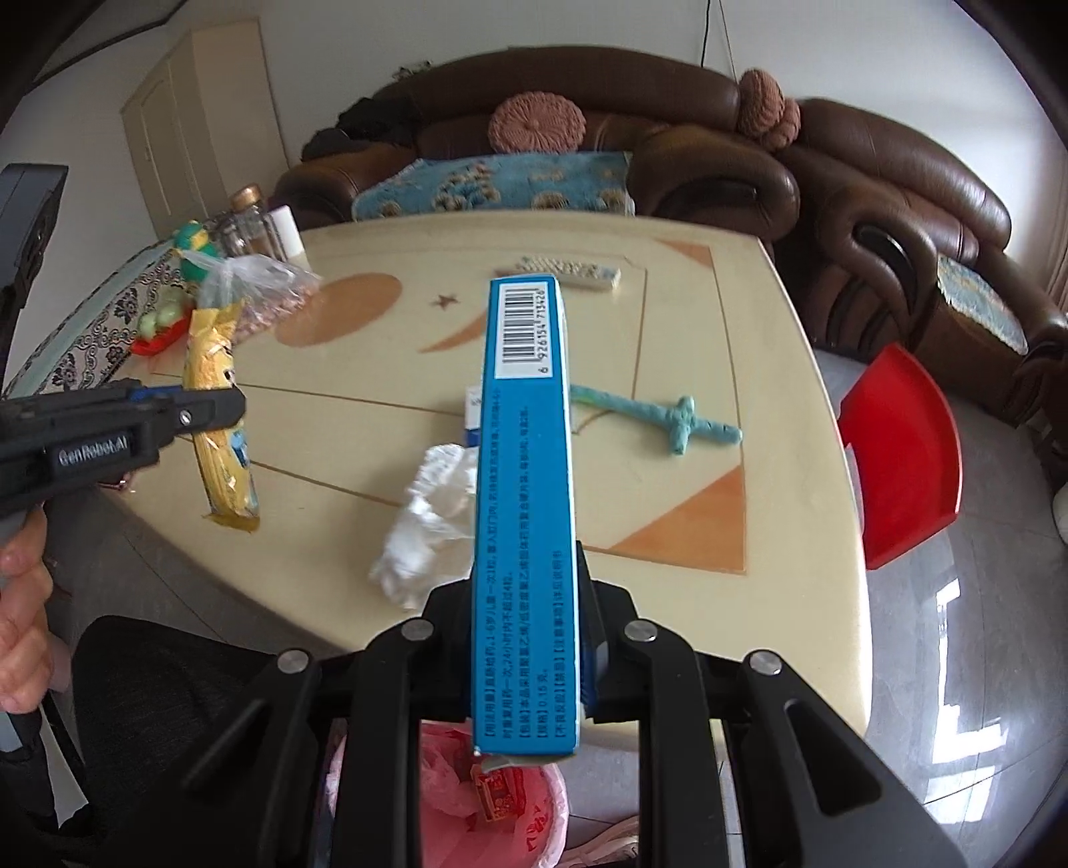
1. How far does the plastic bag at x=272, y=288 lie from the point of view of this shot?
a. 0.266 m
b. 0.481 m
b
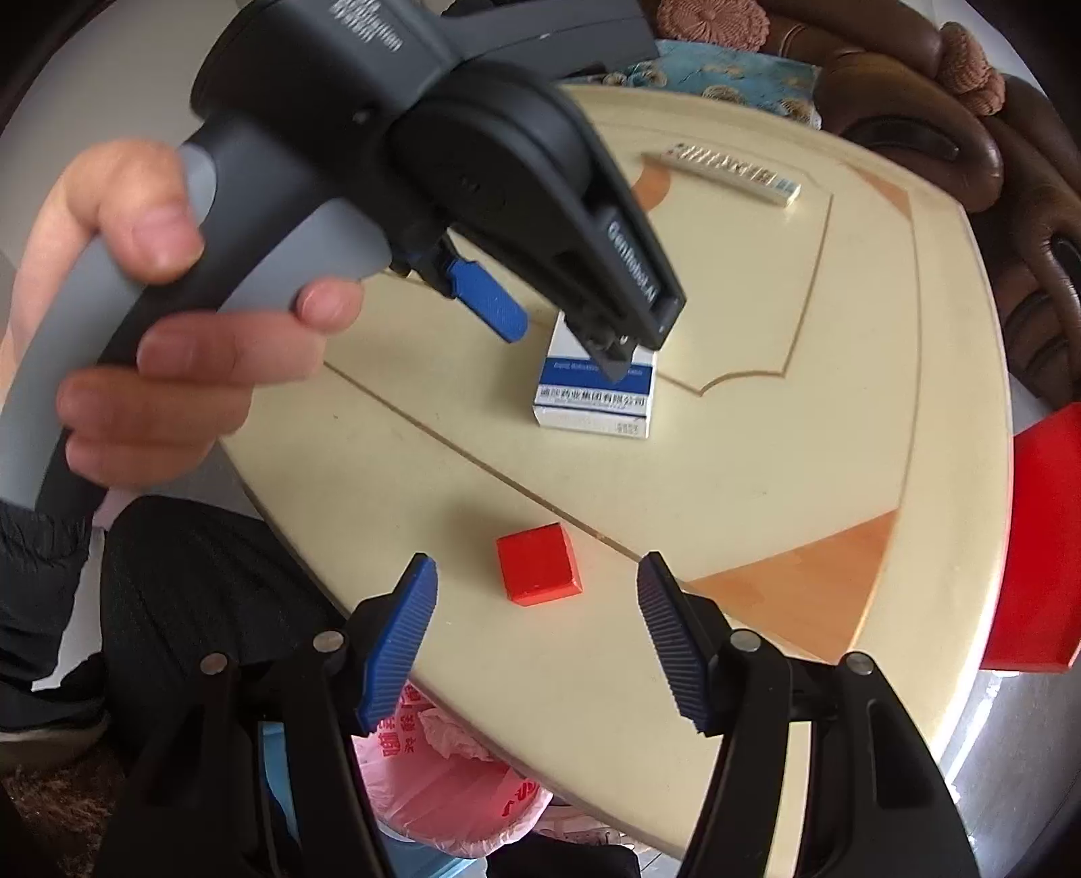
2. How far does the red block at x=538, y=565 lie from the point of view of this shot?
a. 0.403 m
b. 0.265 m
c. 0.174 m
c
